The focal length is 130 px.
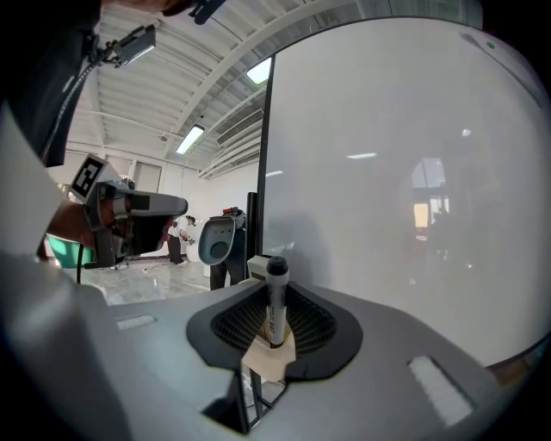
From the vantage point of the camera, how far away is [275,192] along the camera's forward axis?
250 millimetres

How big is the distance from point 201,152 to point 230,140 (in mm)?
1321

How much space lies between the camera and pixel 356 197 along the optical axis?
168mm

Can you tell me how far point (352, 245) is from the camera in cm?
16.8

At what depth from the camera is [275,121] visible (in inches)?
10.18

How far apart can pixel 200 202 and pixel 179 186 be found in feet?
2.822

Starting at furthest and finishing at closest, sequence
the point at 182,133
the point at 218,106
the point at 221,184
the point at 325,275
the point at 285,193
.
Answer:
1. the point at 221,184
2. the point at 182,133
3. the point at 218,106
4. the point at 285,193
5. the point at 325,275

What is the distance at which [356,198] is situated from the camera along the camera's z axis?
16.7 cm

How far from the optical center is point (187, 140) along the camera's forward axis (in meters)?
2.006

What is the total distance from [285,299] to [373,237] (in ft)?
0.462

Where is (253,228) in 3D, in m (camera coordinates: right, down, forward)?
(-0.050, 0.023, 0.271)

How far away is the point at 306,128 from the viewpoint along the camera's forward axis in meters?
0.215

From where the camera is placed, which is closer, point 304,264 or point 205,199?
point 304,264

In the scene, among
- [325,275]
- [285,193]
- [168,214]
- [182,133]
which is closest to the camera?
[168,214]

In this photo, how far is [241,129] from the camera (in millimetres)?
1900

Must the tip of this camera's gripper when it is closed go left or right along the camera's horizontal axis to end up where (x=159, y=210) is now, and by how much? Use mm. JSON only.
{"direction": "left", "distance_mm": 152}

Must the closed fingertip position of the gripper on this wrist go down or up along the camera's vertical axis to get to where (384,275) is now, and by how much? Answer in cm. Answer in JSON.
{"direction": "down", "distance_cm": 2.6}

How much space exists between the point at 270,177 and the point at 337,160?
132 millimetres

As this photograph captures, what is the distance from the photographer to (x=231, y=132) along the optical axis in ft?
6.627

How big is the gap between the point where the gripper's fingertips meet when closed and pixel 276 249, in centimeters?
13.7

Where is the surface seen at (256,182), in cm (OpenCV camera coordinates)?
(-47.3, -80.0, 284.2)

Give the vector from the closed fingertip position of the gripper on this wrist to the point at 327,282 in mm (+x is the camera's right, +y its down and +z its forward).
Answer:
(87, 49, 78)

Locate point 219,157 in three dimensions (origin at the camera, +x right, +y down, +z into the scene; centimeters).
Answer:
(-146.2, -152.4, 293.6)

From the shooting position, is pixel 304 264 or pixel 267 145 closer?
pixel 304 264

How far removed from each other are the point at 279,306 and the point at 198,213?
184.58 inches

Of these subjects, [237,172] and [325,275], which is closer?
[325,275]

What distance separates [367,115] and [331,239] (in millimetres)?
210
